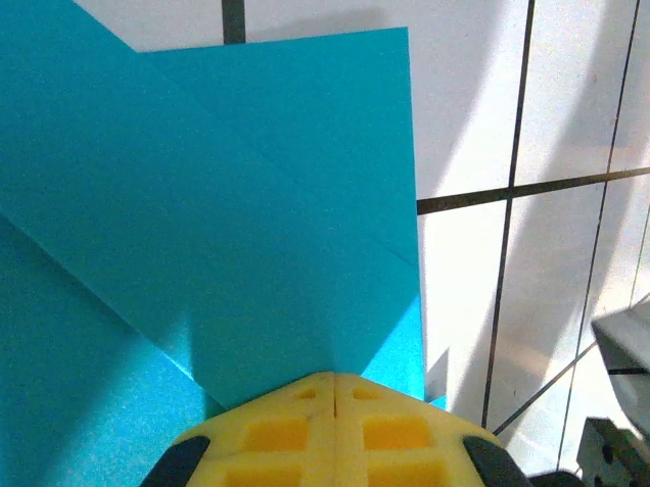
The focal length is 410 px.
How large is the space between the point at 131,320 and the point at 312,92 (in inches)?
1.95

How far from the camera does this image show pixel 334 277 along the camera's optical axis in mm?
86

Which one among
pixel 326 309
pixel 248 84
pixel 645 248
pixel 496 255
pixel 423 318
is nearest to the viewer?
pixel 248 84

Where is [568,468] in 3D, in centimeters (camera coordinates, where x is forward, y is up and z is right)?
(25.7, -14.5, 15.7)

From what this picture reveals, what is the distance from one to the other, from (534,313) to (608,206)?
8.6 centimetres

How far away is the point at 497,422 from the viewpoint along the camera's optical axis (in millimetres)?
166

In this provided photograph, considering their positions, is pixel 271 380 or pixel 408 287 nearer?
pixel 271 380

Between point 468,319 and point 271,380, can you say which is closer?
point 271,380

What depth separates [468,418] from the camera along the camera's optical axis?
0.147m

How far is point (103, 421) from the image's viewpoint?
63 mm

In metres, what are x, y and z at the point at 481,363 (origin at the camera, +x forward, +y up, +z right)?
(0.145, -0.044, 0.057)

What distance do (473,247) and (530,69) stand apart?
0.195 feet

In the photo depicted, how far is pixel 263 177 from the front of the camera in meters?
0.071

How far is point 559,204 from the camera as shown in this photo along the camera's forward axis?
0.164m

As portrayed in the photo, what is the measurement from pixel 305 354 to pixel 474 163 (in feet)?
0.242

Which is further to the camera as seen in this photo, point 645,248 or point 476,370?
point 645,248

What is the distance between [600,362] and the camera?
259mm

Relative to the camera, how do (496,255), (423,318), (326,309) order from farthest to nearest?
(496,255) → (423,318) → (326,309)

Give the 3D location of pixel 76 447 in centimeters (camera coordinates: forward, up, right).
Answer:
(6.1, -3.1, -3.8)

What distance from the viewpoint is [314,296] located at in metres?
0.084

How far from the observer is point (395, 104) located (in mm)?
86

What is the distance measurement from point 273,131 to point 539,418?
203 mm

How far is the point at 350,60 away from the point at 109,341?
64mm
